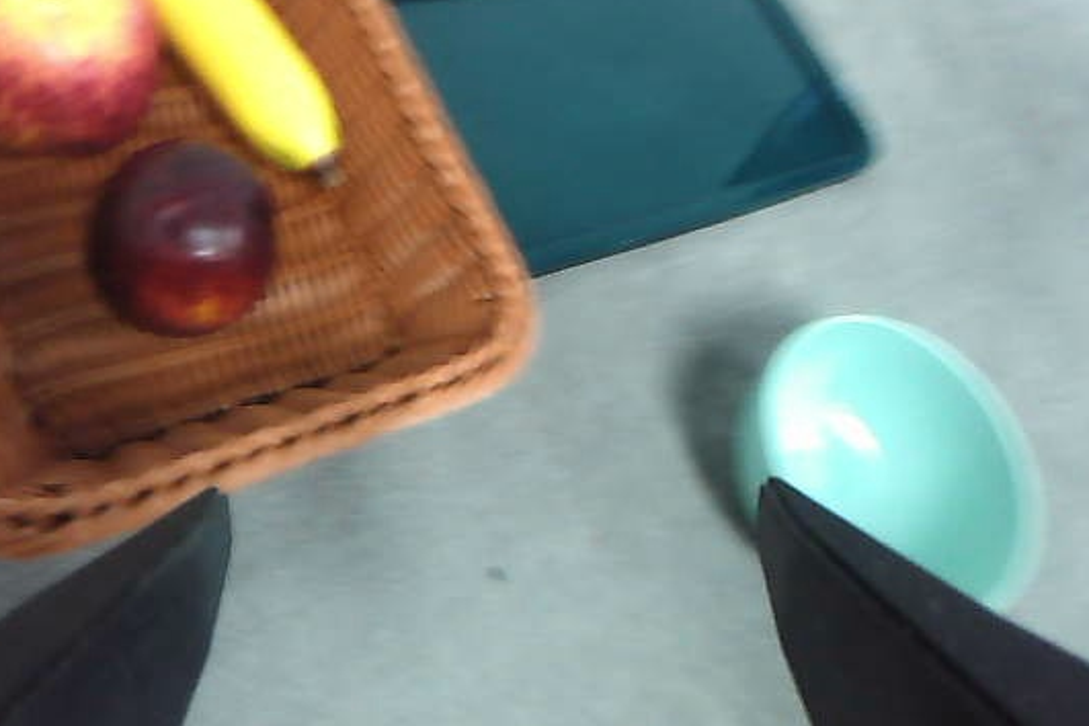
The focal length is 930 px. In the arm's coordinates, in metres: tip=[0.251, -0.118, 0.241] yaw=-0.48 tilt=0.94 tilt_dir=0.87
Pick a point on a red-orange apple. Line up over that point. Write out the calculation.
Red-orange apple: pixel (48, 39)
Spot straight below the gripper: (307, 720)
Gap right in the image ≈ -0.109 m
Gap up in the image ≈ 0.184 m
Image right, in the arm's axes = (cos(yaw), sin(yaw)) = (cos(-0.48), sin(-0.48)) = (0.887, -0.462)
Image up, in the arm's axes = (-sin(yaw), cos(yaw)) = (0.462, 0.887)
Move = gap right × image right + gap up × image up = -0.109 × (0.887, -0.462) + 0.184 × (0.462, 0.887) = (-0.012, 0.214) m
Goal = tip + move = (0.251, -0.118) + (-0.012, 0.214) = (0.239, 0.096) m
Distance to move = √((-0.012)² + 0.214²) = 0.214 m
Lined up before the move (within 0.02 m)? 0.214 ≥ 0.02, so no
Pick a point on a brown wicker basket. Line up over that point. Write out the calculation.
Brown wicker basket: pixel (444, 349)
Spot straight below the gripper: (307, 720)
Gap right in the image ≈ 0.031 m
Gap up in the image ≈ 0.114 m
Image right, in the arm's axes = (cos(yaw), sin(yaw)) = (cos(-0.48), sin(-0.48)) = (0.887, -0.462)
Image up, in the arm's axes = (-sin(yaw), cos(yaw)) = (0.462, 0.887)
Move = gap right × image right + gap up × image up = 0.031 × (0.887, -0.462) + 0.114 × (0.462, 0.887) = (0.080, 0.087) m
Goal = tip + move = (0.251, -0.118) + (0.080, 0.087) = (0.331, -0.031) m
Distance to move = √(0.080² + 0.087²) = 0.118 m
Lined up before the move (within 0.02 m)? 0.118 ≥ 0.02, so no
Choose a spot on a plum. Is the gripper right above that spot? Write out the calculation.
Plum: pixel (189, 232)
Spot straight below the gripper: (307, 720)
Gap right in the image ≈ -0.058 m
Gap up in the image ≈ 0.129 m
Image right, in the arm's axes = (cos(yaw), sin(yaw)) = (cos(-0.48), sin(-0.48)) = (0.887, -0.462)
Image up, in the arm's axes = (-sin(yaw), cos(yaw)) = (0.462, 0.887)
Move = gap right × image right + gap up × image up = -0.058 × (0.887, -0.462) + 0.129 × (0.462, 0.887) = (0.008, 0.141) m
Goal = tip + move = (0.251, -0.118) + (0.008, 0.141) = (0.259, 0.023) m
Distance to move = √(0.008² + 0.141²) = 0.141 m
Lined up (within 0.02 m)? 0.141 ≥ 0.02, so no
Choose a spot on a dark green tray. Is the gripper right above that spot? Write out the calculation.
Dark green tray: pixel (626, 101)
Spot straight below the gripper: (307, 720)
Gap right in the image ≈ 0.130 m
Gap up in the image ≈ 0.287 m
Image right, in the arm's axes = (cos(yaw), sin(yaw)) = (cos(-0.48), sin(-0.48)) = (0.887, -0.462)
Image up, in the arm's axes = (-sin(yaw), cos(yaw)) = (0.462, 0.887)
Move = gap right × image right + gap up × image up = 0.130 × (0.887, -0.462) + 0.287 × (0.462, 0.887) = (0.248, 0.195) m
Goal = tip + move = (0.251, -0.118) + (0.248, 0.195) = (0.499, 0.077) m
Distance to move = √(0.248² + 0.195²) = 0.315 m
Lined up (within 0.02 m)? 0.315 ≥ 0.02, so no
